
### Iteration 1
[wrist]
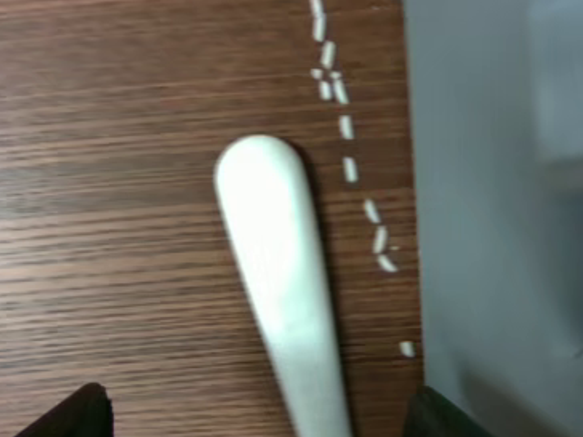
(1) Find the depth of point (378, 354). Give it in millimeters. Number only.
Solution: 138
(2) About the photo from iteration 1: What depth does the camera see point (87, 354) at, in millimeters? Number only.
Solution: 135

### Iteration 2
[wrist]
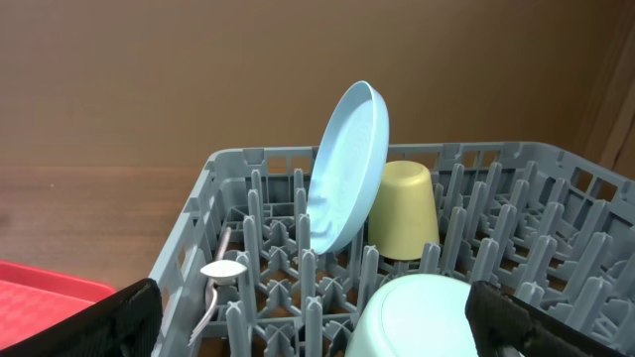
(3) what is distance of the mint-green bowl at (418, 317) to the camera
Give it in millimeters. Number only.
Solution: 198
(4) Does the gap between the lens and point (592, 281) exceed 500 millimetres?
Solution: no
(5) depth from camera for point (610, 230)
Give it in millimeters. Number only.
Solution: 384

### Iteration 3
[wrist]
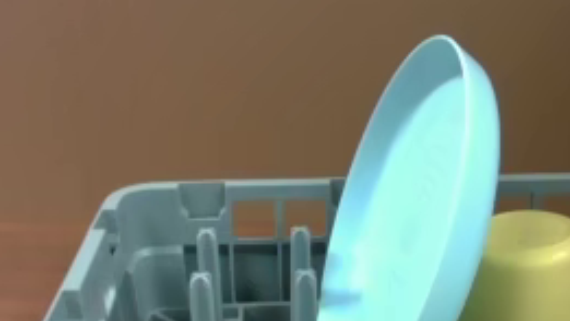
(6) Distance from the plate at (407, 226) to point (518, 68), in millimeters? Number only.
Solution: 257

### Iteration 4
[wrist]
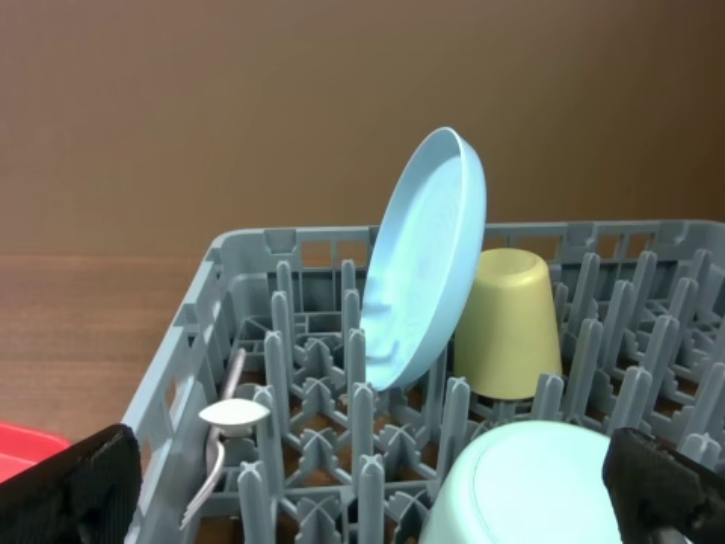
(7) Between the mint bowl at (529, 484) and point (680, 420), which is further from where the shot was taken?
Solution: point (680, 420)
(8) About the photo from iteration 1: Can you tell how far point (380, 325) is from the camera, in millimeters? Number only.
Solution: 138
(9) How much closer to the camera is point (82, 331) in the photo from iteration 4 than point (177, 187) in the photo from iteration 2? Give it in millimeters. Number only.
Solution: 80
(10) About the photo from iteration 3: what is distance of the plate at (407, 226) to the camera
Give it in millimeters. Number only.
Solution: 385
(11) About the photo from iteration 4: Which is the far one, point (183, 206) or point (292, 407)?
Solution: point (183, 206)
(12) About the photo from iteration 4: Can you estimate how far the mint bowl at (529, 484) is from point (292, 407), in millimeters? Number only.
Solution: 215
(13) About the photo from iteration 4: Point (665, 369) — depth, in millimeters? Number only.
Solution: 379
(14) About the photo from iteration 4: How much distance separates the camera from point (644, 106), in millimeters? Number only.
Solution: 550
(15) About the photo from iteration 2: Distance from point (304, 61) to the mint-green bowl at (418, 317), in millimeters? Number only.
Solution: 464
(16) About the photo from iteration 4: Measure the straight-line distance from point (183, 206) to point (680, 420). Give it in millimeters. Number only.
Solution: 561
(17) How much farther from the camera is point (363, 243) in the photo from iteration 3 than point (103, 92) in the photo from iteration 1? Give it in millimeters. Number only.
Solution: 284
